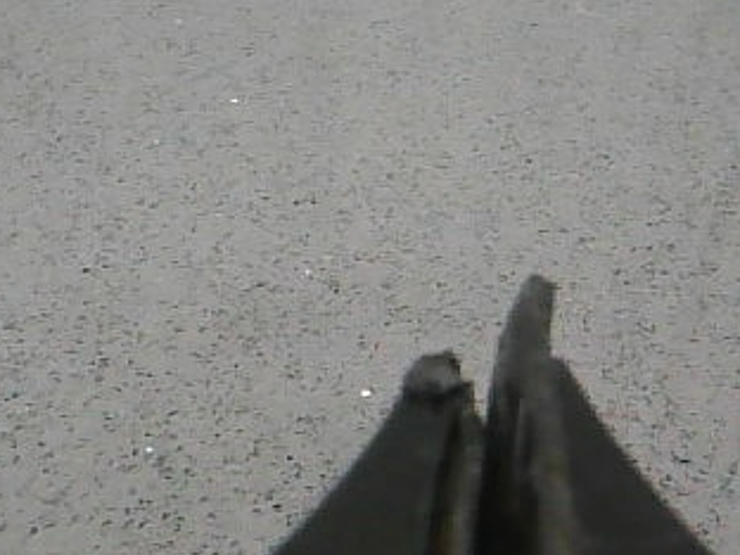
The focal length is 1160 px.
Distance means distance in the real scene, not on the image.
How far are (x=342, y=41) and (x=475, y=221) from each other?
191mm

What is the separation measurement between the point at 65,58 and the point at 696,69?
1.092 ft

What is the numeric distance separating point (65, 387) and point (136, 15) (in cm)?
31.5

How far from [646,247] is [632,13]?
0.24 meters

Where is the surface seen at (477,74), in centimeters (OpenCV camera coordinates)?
(5.6, -10.6, 60.0)

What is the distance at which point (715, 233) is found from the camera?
47.6cm

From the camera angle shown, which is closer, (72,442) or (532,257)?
(72,442)

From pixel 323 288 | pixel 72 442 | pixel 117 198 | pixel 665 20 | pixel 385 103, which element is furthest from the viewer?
pixel 665 20

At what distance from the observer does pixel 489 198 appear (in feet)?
1.65

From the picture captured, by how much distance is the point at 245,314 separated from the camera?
0.45 m

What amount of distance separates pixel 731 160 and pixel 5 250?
31.5 centimetres

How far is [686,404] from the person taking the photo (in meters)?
0.39

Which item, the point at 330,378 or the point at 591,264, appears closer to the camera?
the point at 330,378

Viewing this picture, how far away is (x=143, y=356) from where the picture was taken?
42.7 centimetres

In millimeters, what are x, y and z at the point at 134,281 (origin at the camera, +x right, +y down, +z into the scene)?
(-90, 1, 464)

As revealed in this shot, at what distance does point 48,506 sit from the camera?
0.37 meters

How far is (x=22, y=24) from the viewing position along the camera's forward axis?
2.166ft

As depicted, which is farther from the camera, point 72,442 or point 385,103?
point 385,103

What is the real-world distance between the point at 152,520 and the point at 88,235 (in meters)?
0.16

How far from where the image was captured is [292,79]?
23.62 inches

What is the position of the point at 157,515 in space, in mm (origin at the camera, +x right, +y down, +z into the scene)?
(-63, 71, 368)

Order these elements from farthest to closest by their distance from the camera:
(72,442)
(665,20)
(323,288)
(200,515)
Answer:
(665,20), (323,288), (72,442), (200,515)

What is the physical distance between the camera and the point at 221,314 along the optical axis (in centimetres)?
44.5
